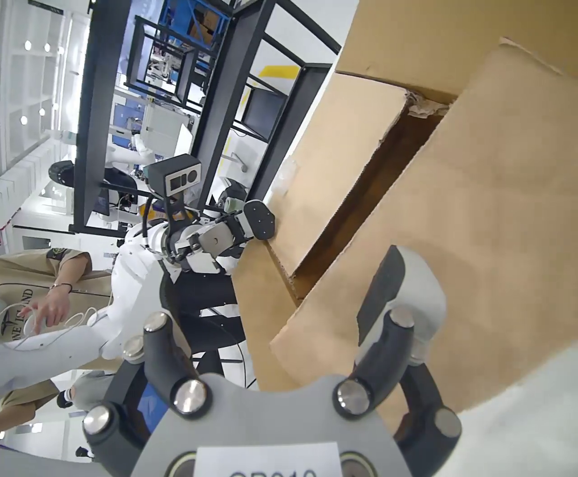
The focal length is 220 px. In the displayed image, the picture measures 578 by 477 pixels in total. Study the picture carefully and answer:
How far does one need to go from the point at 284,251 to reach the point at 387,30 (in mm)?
261

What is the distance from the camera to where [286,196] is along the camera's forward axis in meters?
0.310

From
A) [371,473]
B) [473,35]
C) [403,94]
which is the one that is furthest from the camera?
[403,94]

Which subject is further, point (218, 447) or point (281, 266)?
point (281, 266)

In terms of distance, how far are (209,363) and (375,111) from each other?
1.115 metres

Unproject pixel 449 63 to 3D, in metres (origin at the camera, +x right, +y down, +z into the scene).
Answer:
(0.123, -0.125, 0.146)

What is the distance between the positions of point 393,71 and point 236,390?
10.04 inches

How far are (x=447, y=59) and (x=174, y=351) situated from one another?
0.792 feet

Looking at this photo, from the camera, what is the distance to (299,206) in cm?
28.4

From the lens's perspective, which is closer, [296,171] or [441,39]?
[441,39]

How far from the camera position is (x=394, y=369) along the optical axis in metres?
0.062

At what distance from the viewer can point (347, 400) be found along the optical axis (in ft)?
0.179

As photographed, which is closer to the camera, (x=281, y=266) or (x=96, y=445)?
(x=96, y=445)

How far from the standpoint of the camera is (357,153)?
0.700 feet

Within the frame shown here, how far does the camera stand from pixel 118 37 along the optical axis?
51.7cm

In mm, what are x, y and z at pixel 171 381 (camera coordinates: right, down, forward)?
(-31, 41, 61)

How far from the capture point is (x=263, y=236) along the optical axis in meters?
0.324

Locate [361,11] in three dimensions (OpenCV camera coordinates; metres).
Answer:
(0.084, -0.236, 0.212)

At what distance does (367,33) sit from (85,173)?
66.5cm

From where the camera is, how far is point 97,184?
2.235 feet

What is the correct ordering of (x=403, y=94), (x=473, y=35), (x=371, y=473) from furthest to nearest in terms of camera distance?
(x=403, y=94) → (x=473, y=35) → (x=371, y=473)

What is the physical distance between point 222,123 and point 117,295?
0.491 metres

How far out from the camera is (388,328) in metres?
0.071
